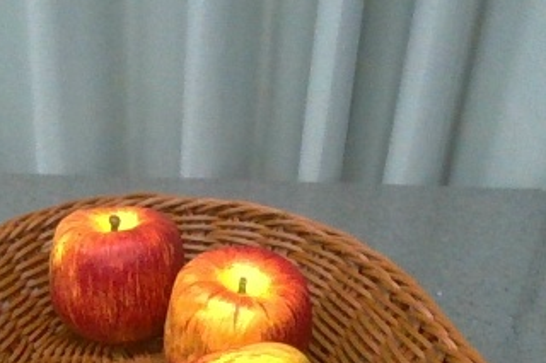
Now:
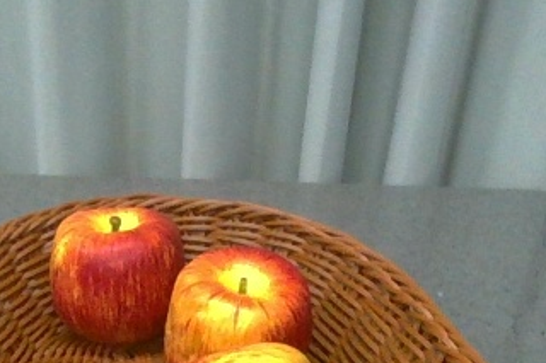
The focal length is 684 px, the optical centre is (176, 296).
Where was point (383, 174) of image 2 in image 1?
[382, 173]
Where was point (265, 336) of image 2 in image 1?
[264, 336]
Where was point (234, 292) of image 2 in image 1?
[234, 291]
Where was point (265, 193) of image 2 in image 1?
[264, 192]
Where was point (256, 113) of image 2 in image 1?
[256, 112]
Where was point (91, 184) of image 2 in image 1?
[90, 184]
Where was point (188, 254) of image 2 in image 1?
[187, 254]
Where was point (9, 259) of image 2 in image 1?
[8, 259]
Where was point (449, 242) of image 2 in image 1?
[449, 242]
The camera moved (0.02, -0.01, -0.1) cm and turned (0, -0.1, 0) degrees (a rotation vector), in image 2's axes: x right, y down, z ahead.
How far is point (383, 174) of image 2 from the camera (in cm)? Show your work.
Same point in image 1: (382, 173)
Lens distortion: small
With the camera's turn undone = (382, 173) rotated by (0, 0.1, 0) degrees = (383, 173)
Shift in y = 173 - 174 = -1 px, too small to triangulate
Depth ~ 64.6 cm
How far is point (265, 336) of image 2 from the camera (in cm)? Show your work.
Same point in image 1: (264, 336)
Lens distortion: small
With the camera's turn undone = (264, 336) rotated by (0, 0.1, 0) degrees = (265, 336)
Shift in x = 265 - 265 = 0 px, too small to triangulate
Depth ~ 28.1 cm
